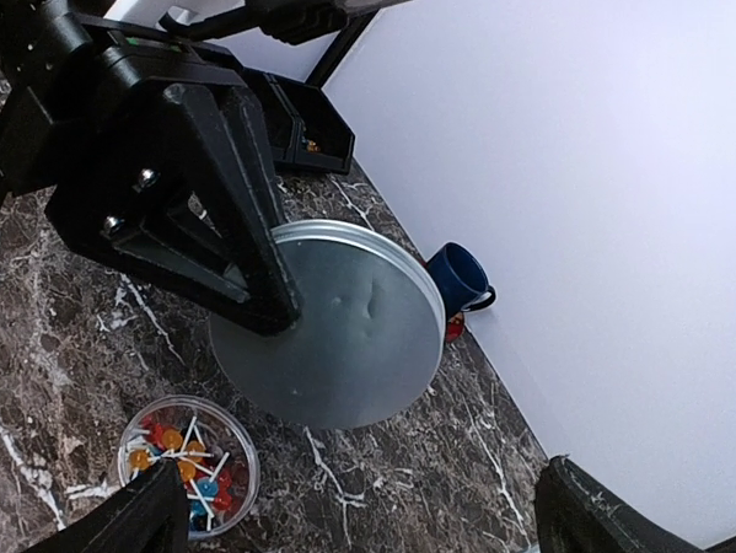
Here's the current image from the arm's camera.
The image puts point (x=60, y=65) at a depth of seven centimetres.
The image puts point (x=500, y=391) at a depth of sixty-two centimetres.
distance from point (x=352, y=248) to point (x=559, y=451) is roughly sixty-four centimetres
